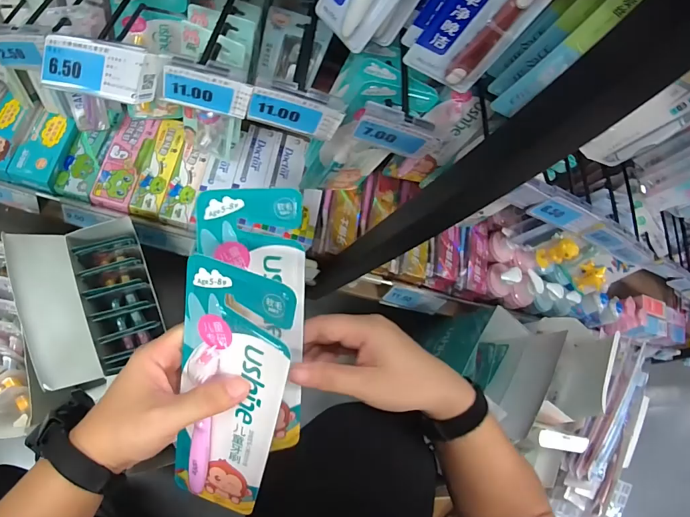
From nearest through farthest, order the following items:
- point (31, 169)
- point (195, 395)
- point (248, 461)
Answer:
point (195, 395) < point (248, 461) < point (31, 169)

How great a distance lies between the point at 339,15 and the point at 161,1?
17.3cm

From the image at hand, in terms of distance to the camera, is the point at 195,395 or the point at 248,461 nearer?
the point at 195,395

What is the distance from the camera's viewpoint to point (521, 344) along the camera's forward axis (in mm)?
569

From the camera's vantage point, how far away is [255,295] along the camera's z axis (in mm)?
228

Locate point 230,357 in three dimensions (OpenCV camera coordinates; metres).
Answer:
(-0.071, 0.064, 0.249)

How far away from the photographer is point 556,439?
0.457 metres

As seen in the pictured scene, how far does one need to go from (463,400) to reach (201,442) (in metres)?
0.204

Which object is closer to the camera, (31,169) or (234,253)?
(234,253)

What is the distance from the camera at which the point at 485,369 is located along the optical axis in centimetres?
57.1

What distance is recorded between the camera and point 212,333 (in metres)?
0.247

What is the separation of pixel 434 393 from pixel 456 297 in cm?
38.0

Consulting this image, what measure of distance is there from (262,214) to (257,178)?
11.52 inches

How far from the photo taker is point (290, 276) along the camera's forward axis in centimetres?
29.2

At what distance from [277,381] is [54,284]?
278mm

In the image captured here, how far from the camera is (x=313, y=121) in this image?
29.1 cm

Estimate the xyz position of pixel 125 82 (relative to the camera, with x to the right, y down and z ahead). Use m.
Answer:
(-0.147, -0.122, 0.233)

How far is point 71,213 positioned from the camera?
47.3cm

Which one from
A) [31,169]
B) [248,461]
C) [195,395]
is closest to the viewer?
[195,395]

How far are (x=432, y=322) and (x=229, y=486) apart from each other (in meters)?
0.521

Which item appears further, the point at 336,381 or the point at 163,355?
the point at 336,381

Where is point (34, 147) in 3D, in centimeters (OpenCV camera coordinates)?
(-41.6, -14.9, 42.6)

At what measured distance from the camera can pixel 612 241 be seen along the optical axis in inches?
15.59
